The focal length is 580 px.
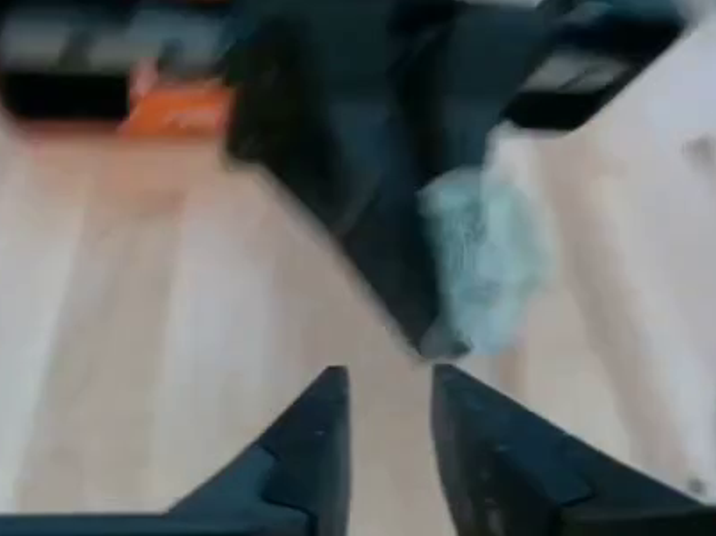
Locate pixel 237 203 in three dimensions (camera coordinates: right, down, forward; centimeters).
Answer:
(-6.2, -3.3, 29.2)

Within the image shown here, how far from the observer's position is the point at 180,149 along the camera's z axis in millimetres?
313

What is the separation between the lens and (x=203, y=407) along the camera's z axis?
22.7 cm

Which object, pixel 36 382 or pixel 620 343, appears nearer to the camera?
pixel 36 382

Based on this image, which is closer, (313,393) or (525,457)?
(525,457)

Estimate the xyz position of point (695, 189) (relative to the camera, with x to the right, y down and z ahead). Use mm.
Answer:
(183, -43, 320)

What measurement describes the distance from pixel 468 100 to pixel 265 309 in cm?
14.9

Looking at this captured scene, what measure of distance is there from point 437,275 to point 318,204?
0.123 feet

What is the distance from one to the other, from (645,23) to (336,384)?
13.4cm

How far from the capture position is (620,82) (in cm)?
18.3

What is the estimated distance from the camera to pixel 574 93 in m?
0.189

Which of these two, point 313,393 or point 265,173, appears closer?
point 313,393

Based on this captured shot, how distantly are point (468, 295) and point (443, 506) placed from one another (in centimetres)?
12.2

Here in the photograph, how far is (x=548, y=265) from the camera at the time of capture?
282mm

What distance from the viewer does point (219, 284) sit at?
0.262m

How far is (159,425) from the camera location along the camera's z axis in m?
0.221

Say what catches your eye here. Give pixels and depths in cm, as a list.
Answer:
- held sachet [485, 260]: 12.4 cm

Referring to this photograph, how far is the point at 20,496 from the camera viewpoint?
20.1 cm
